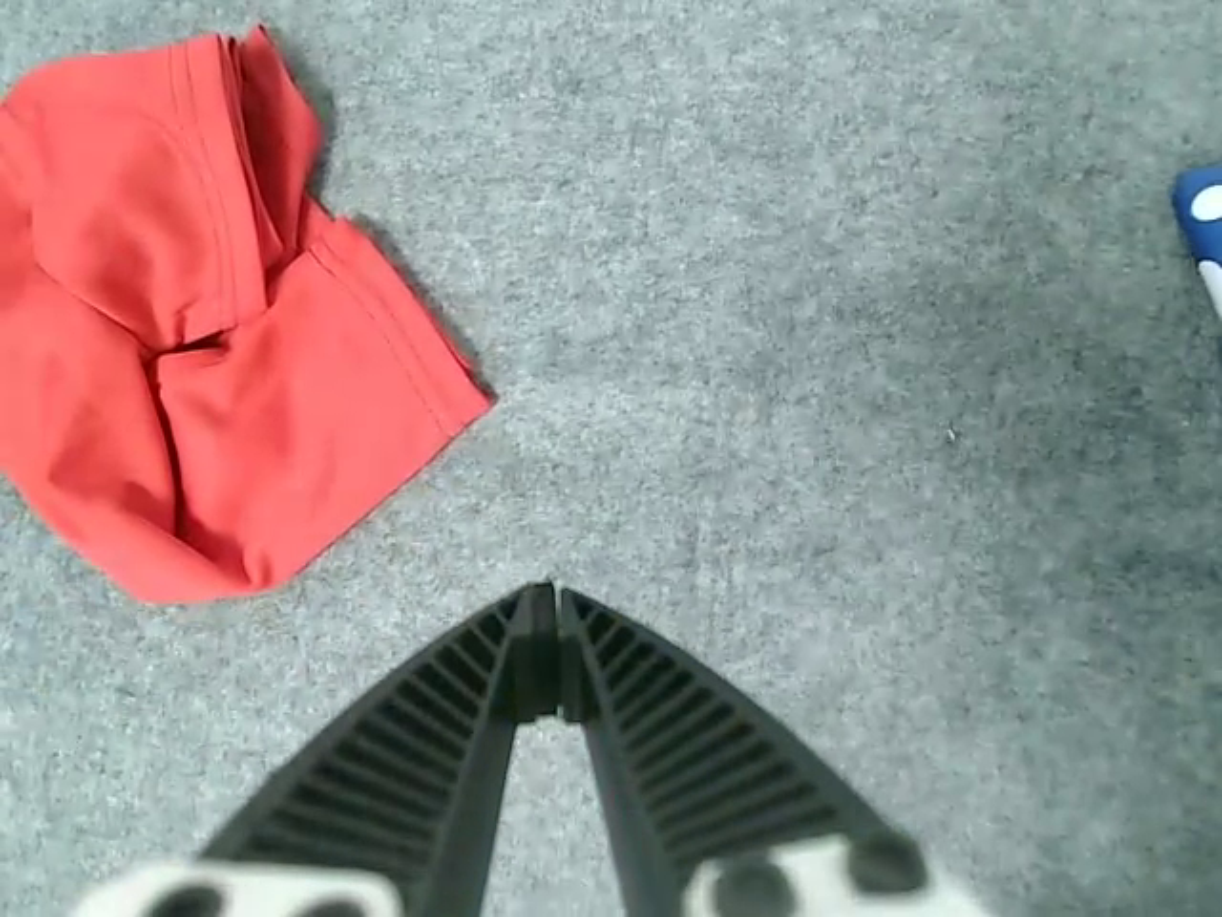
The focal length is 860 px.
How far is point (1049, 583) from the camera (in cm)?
27.2
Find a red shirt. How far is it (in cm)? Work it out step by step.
Pixel: (212, 325)
Edge pixels: (27, 76), (318, 554)
Apparent size = √((318 - 27)² + (554 - 76)²) = 560 px
Actual size ≈ 19.7 cm
Distance = focal length × actual size / apparent size = 860 × 19.7 / 560 = 30.3 cm
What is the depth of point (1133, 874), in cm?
26.2
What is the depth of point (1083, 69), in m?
0.280
